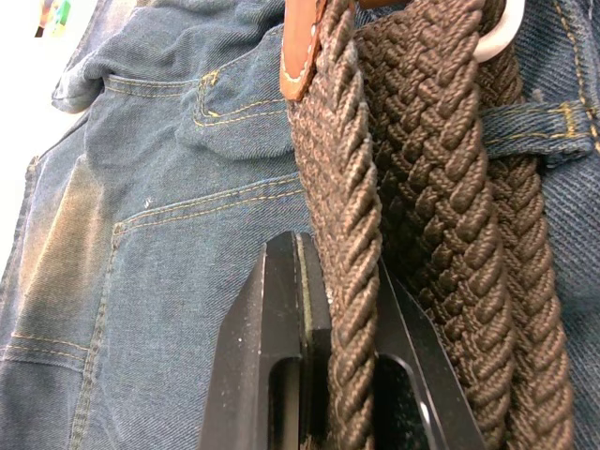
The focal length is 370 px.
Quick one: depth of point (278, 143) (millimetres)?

~153 mm

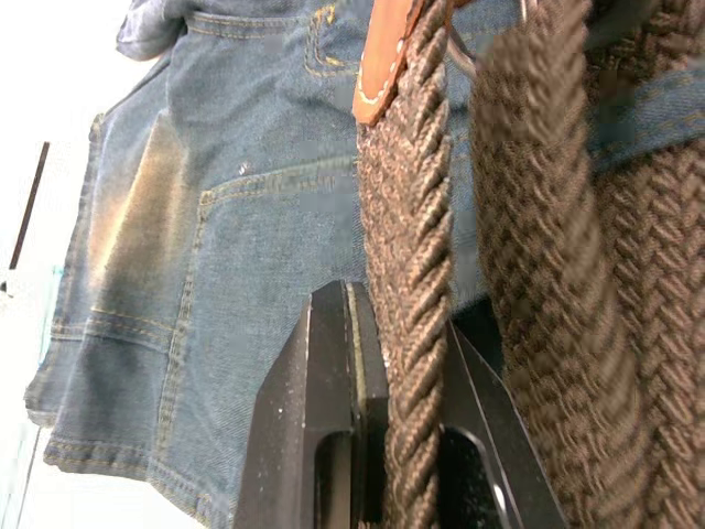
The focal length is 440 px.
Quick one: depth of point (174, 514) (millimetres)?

~228 mm

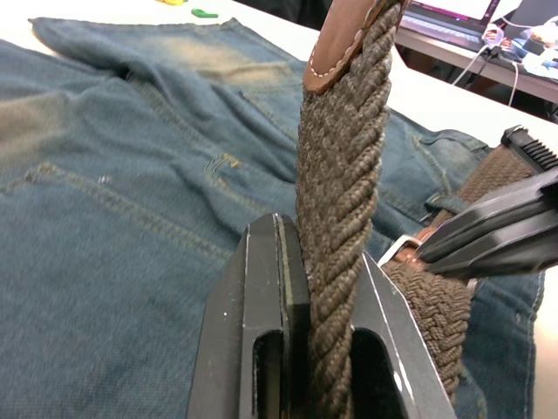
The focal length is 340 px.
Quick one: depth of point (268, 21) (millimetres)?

~630 mm

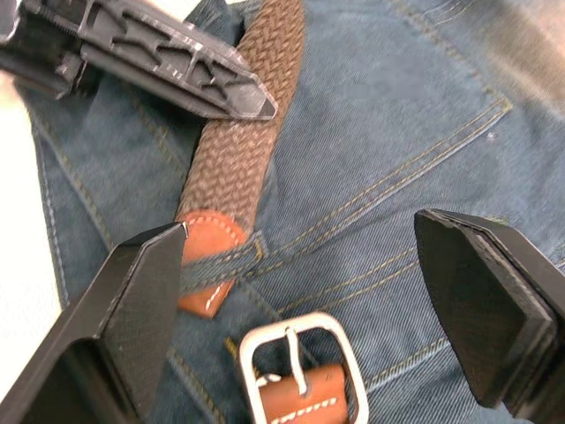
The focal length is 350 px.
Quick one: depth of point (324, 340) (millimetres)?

~140 mm

